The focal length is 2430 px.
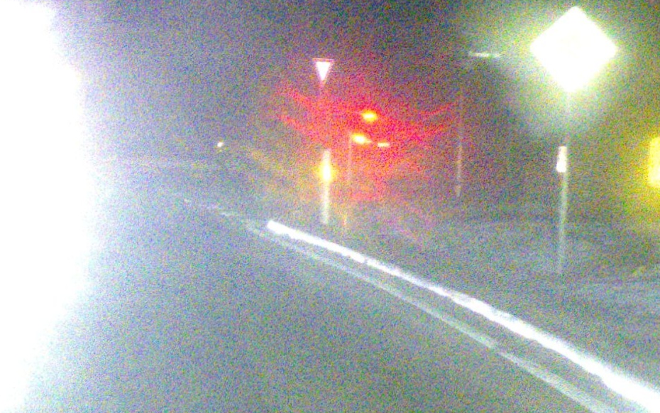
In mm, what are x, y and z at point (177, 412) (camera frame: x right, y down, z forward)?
(-795, 1061, 12644)

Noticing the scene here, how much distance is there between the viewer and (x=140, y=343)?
17384mm

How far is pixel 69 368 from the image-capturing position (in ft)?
50.8

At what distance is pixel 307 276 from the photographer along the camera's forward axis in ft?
79.0

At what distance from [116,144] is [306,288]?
179ft

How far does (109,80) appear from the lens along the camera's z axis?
77.1 meters

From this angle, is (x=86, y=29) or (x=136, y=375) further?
(x=86, y=29)

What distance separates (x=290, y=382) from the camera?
1459cm

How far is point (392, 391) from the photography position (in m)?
14.2

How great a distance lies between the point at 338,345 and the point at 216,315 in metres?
2.41

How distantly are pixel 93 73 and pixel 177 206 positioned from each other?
4.95 meters

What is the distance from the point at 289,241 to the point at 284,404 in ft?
57.7

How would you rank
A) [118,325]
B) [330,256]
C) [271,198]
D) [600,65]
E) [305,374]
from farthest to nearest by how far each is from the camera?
[271,198] > [330,256] > [600,65] > [118,325] > [305,374]

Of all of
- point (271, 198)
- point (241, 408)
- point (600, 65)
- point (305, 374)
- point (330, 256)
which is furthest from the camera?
point (271, 198)

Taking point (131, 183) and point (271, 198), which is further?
point (131, 183)

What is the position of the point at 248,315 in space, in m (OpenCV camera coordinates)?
(-0.65, 0.87, 19.56)

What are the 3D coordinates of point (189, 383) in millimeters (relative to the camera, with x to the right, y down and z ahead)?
(-831, 1038, 14393)

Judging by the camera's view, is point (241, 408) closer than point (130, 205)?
Yes

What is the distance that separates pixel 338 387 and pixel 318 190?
18.9 meters

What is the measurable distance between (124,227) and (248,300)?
56.4 m

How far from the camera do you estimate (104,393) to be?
13744 millimetres

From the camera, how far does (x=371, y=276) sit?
80.0 feet

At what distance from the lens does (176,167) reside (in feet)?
254
